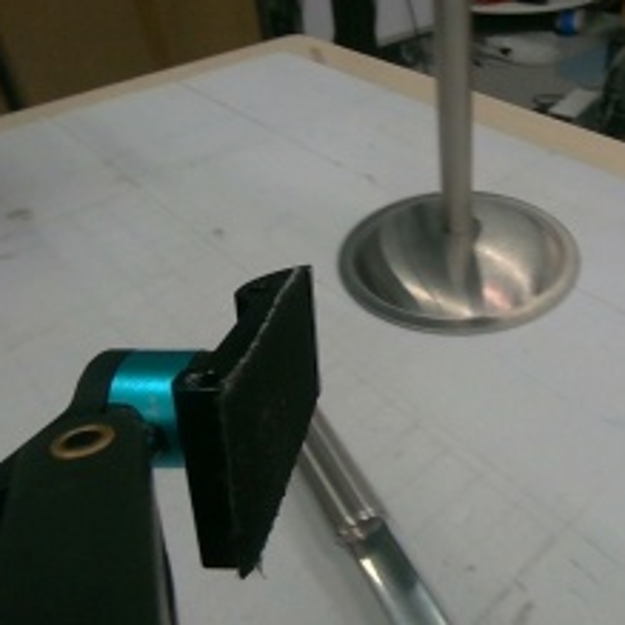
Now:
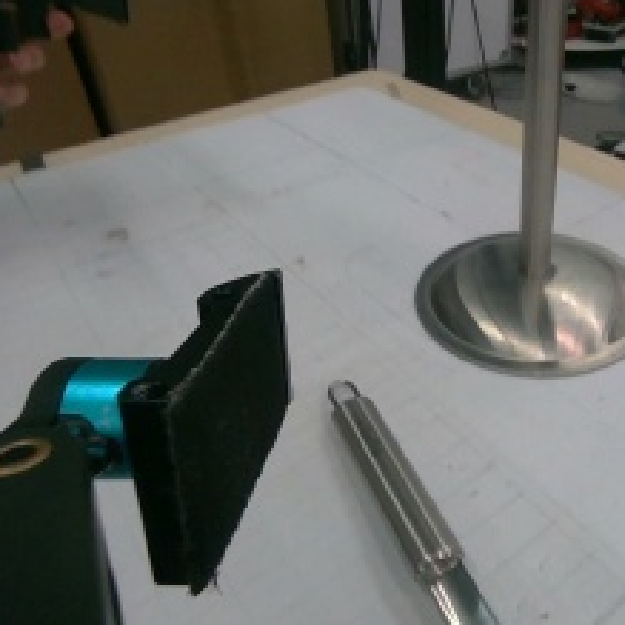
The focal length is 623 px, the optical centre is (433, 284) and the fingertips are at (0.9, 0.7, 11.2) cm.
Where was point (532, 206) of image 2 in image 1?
[450, 162]
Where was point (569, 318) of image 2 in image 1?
[496, 274]
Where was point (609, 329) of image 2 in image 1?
[535, 283]
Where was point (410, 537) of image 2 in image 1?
[332, 500]
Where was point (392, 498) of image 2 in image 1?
[313, 463]
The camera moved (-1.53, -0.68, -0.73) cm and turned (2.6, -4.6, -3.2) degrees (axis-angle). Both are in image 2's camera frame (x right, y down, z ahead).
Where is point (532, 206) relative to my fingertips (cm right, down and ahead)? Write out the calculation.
Same point in image 1: (450, 162)
Lens distortion: small
Corrected for the turn = (450, 162) rotated by (-2.6, 4.6, 3.2) degrees = (506, 193)
Disparity in x = 506 - 532 = -26 px
Pixels from centre = 506 - 433 = 73 px
Depth = (focal length × move right - pixels from centre × move ahead) / disparity = (623 × (-1.53) - 73 × (-0.73)) / (-26) = (-953.19 - (-53.29)) / (-26) = -899.9 / (-26) = 34.6 cm
Right of the camera = (x - centre x) × depth / focal length = (532 - 433) × 34.6 / 623 = 5.5 cm
Down from the camera = (y - centre y) × depth / focal length = (206 - 284) × 34.6 / 623 = -4.3 cm
Offset = (right, down, depth) - fingertips = (5.5, -4.3, 34.6) - (0.9, 0.7, 11.2) = (4.6, -5.0, 23.4) cm
Would the fingertips close on that exact spot? no
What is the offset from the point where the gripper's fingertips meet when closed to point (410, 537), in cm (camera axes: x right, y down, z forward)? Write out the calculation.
Same point in image 1: (332, 500)
Lens distortion: small
Corrected for the turn = (332, 500) rotated by (-2.6, 4.6, 3.2) degrees = (369, 525)
Disparity in x = 369 - 410 = -41 px
Pixels from centre = 369 - 433 = -64 px
Depth = (focal length × move right - pixels from centre × move ahead) / disparity = (623 × (-1.53) - (-64) × (-0.73)) / (-41) = (-953.19 - 46.72) / (-41) = -999.91 / (-41) = 24.4 cm
Right of the camera = (x - centre x) × depth / focal length = (410 - 433) × 24.4 / 623 = -0.9 cm
Down from the camera = (y - centre y) × depth / focal length = (537 - 284) × 24.4 / 623 = 9.9 cm
Offset = (right, down, depth) - fingertips = (-0.9, 9.9, 24.4) - (0.9, 0.7, 11.2) = (-1.8, 9.2, 13.2) cm
Would the fingertips close on that exact spot? no
